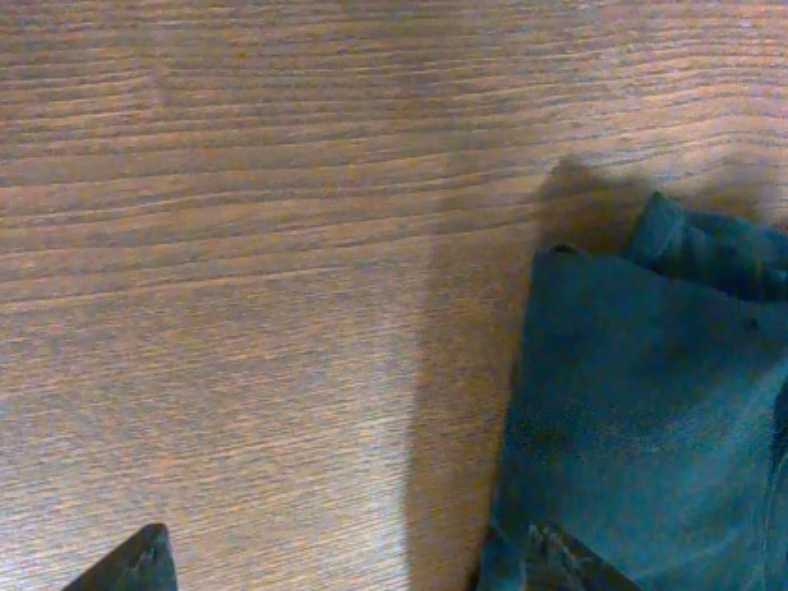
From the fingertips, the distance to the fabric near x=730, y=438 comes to 14.0 centimeters.
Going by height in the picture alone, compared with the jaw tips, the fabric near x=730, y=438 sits higher.
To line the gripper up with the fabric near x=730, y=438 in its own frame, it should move 11.2 centimeters to the right and 3.3 centimeters down.
